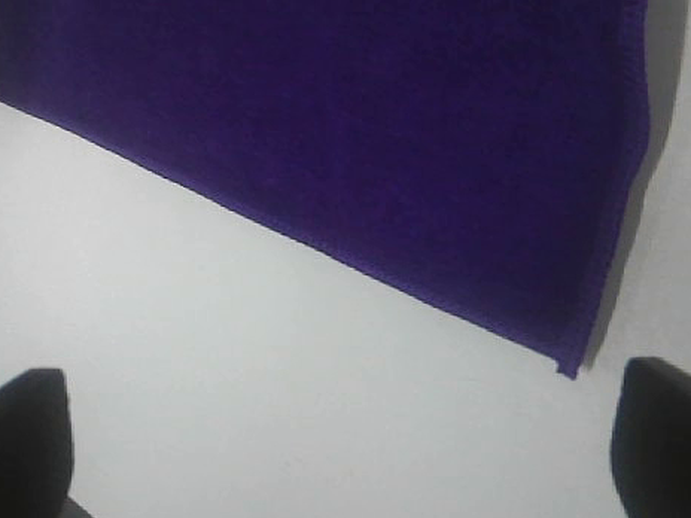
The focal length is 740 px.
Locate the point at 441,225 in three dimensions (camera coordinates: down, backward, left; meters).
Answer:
(-0.009, -0.202, -0.026)

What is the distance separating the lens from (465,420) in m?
0.213

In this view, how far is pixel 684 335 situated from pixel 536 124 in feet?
0.197

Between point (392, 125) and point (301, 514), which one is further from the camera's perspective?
point (301, 514)

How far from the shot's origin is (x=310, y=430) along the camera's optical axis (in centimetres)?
24.7

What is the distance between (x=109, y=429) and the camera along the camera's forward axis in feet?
1.023

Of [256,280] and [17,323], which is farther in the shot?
[17,323]

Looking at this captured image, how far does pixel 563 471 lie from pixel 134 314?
0.547ft

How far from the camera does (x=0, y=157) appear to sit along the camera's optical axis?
31.7cm

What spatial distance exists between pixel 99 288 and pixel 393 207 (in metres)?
0.144

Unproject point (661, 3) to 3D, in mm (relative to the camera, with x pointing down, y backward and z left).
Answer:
(-57, -165, -70)

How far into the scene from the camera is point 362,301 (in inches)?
8.86

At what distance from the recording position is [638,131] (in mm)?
169

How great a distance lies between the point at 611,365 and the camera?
187 millimetres

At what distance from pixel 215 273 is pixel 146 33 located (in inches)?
3.37

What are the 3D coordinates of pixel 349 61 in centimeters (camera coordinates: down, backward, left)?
(-5.6, -20.9, -0.1)

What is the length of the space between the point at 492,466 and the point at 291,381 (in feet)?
0.234

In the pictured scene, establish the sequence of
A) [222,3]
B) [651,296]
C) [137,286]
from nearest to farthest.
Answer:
1. [651,296]
2. [222,3]
3. [137,286]

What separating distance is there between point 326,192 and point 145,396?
0.410 ft

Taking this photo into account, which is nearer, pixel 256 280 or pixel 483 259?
pixel 483 259

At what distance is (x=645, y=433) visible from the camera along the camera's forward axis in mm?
112

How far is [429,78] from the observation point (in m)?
0.194

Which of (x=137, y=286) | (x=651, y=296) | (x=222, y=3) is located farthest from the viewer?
(x=137, y=286)
